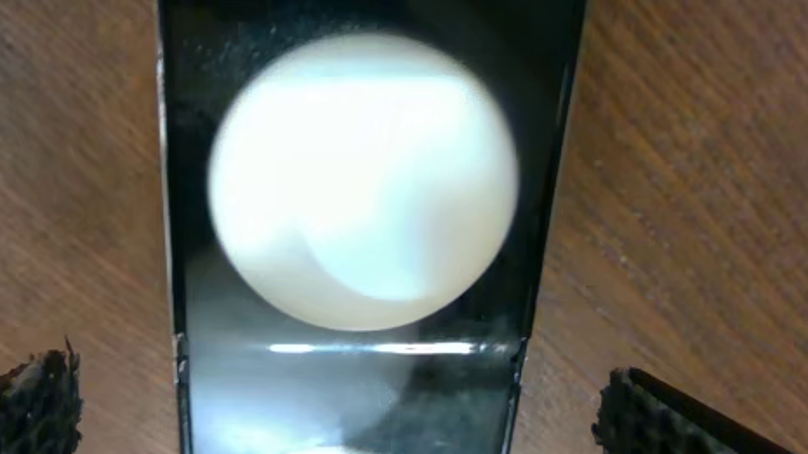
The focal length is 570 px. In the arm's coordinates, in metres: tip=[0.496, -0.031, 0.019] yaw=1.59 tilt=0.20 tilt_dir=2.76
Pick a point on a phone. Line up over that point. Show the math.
Phone: at (370, 23)
Going straight down, the gripper lands at: (337, 334)
Gap right in the image: about 0.005 m
Gap up in the image: about 0.060 m
Image right, in the arm's axes = (cos(yaw), sin(yaw)) = (cos(1.59), sin(1.59)) = (-0.019, 1.000)
Image up, in the arm's axes = (-sin(yaw), cos(yaw)) = (-1.000, -0.019)
Move = gap right * image right + gap up * image up = 0.005 * (-0.019, 1.000) + 0.060 * (-1.000, -0.019) = (-0.060, 0.004) m
Goal = tip + move = (0.496, -0.031) + (-0.060, 0.004) = (0.436, -0.027) m
Length of the move = sqrt((-0.060)^2 + 0.004^2) = 0.060 m
Already lined up (within 0.02 m)? 0.060 >= 0.02, so no
